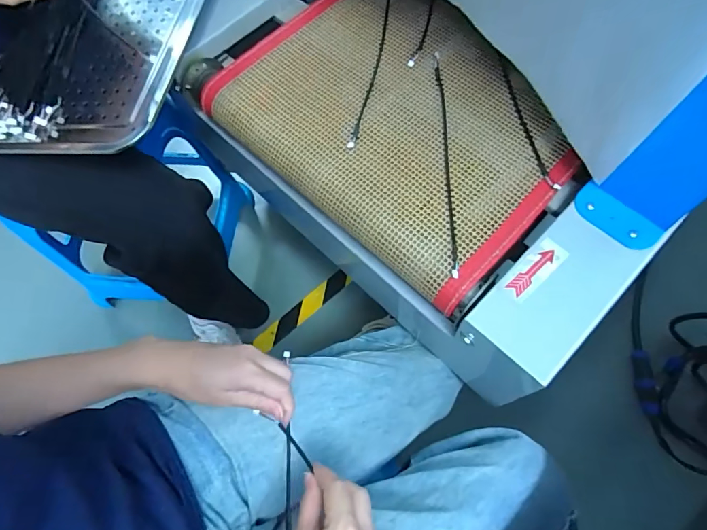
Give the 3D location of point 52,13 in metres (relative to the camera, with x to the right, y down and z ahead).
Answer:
(-0.403, -0.336, 0.597)

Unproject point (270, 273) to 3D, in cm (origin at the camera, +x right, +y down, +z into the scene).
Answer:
(-20.8, 2.2, 110.2)

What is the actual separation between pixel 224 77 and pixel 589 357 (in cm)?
94.1

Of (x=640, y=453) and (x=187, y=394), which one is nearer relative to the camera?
(x=187, y=394)

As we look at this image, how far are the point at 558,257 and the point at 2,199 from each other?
26.16 inches

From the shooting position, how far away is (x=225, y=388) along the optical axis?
0.361 metres

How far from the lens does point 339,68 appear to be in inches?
20.60

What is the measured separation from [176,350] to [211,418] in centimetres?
9.8

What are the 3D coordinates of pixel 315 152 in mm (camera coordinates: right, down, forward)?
(-41, -124, 483)

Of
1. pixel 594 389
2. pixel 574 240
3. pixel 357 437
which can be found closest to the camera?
pixel 574 240

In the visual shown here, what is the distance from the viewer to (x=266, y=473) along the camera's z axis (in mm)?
427

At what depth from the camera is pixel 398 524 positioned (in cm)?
37.6

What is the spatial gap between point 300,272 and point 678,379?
0.872m

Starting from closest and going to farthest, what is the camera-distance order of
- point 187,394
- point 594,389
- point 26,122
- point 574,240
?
point 187,394
point 574,240
point 26,122
point 594,389

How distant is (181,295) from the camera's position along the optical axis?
61.9cm

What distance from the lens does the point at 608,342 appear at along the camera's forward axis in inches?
37.78

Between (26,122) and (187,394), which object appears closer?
(187,394)

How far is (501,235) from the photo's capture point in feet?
1.385

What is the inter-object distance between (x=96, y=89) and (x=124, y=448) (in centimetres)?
41.2

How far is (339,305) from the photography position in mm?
1023

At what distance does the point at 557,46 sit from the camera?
0.402 meters

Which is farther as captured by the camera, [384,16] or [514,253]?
[384,16]

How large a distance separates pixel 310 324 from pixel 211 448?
0.595 metres
